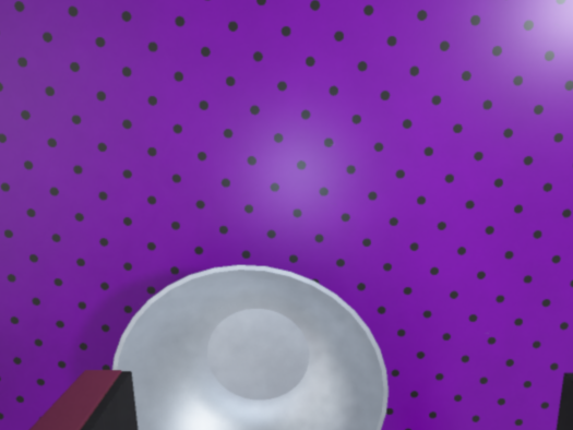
Please tell me the depth of the bowl at (x=252, y=374) as seen from the camera. Tell me briefly. From where the picture was taken, the bowl at (x=252, y=374) is about 37.2 cm away.
At what distance from the camera does point (x=370, y=51) appear? Tell me briefly. Along the camera's viewing axis, point (x=370, y=51) is 30.9 cm out.
Find the distance between the bowl at (x=252, y=374) and point (x=370, y=51). Tell me briefly. The Euclidean distance from the bowl at (x=252, y=374) to point (x=370, y=51) measures 26.0 cm.
Point (x=348, y=179) — depth? Tell me briefly. Point (x=348, y=179) is at a depth of 33.2 cm.
Let me know the depth of point (x=481, y=112). Tell me briefly. Point (x=481, y=112) lies at roughly 31.4 cm from the camera.
Distance of point (x=300, y=111) from the lens? Tell me briefly. In this image, the depth of point (x=300, y=111) is roughly 32.2 cm.
In this picture, how far from the camera is point (x=154, y=405)? Tell me briefly. The distance between the lens and point (x=154, y=405) is 35.3 cm.
Estimate the camera's range to point (x=356, y=266). Tell me briefly. Seen from the camera, point (x=356, y=266) lies at a depth of 34.8 cm.
